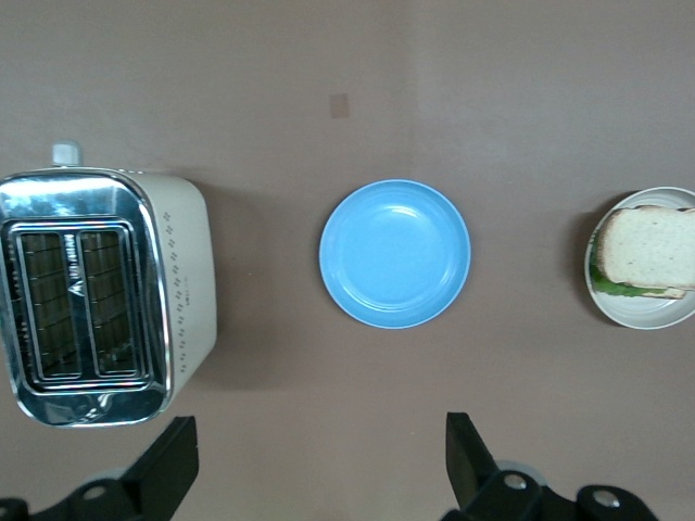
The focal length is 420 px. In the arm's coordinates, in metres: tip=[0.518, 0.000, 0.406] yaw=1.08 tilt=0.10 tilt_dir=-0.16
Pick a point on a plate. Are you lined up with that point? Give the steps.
Plate: pixel (394, 250)
Where the gripper would land: (333, 257)
Gap right in the image ≈ 0.083 m
Gap up in the image ≈ 0.006 m
Image right, in the arm's axes = (cos(yaw), sin(yaw)) = (cos(1.08), sin(1.08)) = (0.471, 0.882)
Image up, in the arm's axes = (-sin(yaw), cos(yaw)) = (-0.882, 0.471)
Move = gap right × image right + gap up × image up = 0.083 × (0.471, 0.882) + 0.006 × (-0.882, 0.471) = (0.034, 0.076) m
New position = tip + move = (0.518, 0.000) + (0.034, 0.076) = (0.552, 0.076) m
Distance to move = √(0.034² + 0.076²) = 0.083 m
Lined up (within 0.02 m)? 0.083 ≥ 0.02, so no
